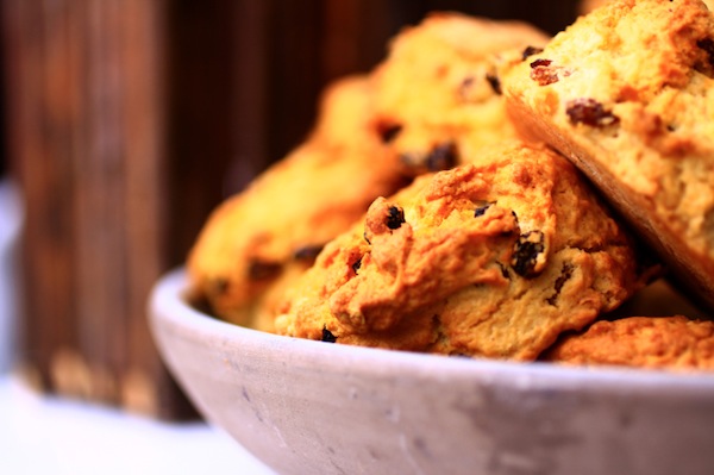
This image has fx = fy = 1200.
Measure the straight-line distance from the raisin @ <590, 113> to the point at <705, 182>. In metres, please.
Roughly 0.027 m.
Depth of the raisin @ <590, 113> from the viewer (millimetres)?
Its depth is about 244 mm.
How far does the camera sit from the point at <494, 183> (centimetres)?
Close to 27.0 cm.
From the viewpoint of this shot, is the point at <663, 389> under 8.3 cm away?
Nope.
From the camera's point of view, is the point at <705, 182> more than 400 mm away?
Nope.
